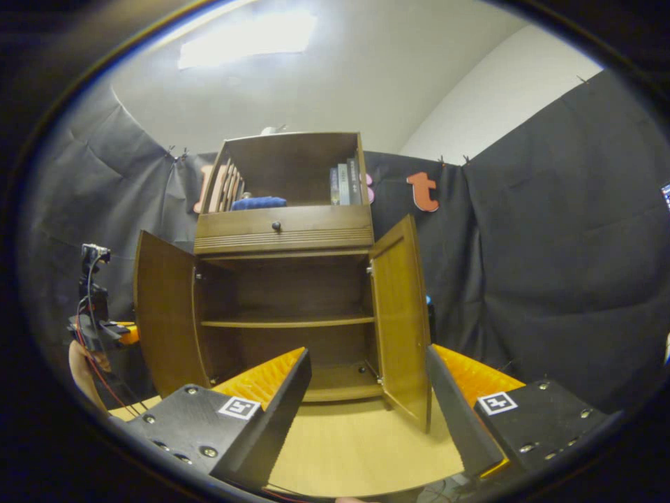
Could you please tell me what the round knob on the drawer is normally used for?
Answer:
It is normally used for pulling the drawer open and pushing it shut.
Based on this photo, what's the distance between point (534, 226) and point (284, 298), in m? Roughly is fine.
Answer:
1.22 m
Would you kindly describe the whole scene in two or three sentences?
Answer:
A brown wooden cabinet stands on a light wood surface in front of black fabric, with its double doors open onto empty shelves and a closed drawer above them. The open top compartment holds some upright book-like items and a blue item, and a red letter "t" hangs on the fabric to the right. Two black and orange gripper fingers reach in from the bottom, and a bright light shines on the ceiling.
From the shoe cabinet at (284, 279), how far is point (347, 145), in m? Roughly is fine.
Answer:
0.72 m
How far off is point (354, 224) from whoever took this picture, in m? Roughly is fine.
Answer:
0.67 m
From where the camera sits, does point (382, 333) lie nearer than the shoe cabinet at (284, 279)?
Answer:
yes
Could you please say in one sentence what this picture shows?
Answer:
A fisheye view past two gripper fingers shows a brown wooden cabinet with its two lower doors open, standing on a light wooden surface.
